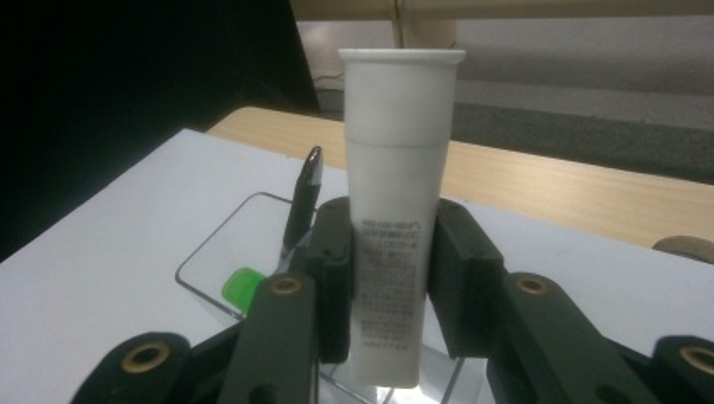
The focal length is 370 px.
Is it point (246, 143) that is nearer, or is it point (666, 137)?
point (246, 143)

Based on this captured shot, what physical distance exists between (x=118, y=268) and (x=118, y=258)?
1.4 cm

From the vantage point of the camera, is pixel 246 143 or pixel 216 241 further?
pixel 246 143

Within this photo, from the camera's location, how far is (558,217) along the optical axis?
293 millimetres

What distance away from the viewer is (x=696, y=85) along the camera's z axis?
1.37m

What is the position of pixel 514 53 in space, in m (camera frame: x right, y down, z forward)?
(0.797, -0.752, 1.838)

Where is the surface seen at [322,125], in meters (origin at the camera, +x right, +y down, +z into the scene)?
(-0.043, -0.098, 0.468)

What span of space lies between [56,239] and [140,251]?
0.12 metres

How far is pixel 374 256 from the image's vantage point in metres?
0.08

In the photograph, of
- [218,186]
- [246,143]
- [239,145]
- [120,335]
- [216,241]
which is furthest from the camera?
[246,143]

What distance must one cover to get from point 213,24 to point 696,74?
5.816ft

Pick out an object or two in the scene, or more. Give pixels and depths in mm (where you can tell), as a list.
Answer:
- black pen [303, 197]: 163 mm
- white plastic tube [398, 211]: 80 mm
- clear plastic organiser [214, 270]

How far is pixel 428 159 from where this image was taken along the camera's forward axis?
7.5 cm

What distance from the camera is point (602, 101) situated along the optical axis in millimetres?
1422

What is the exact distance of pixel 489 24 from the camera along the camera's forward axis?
2.14 metres

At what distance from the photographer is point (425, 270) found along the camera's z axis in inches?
3.35

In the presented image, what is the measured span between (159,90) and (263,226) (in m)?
0.90

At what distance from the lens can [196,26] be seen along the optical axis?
1.01 m
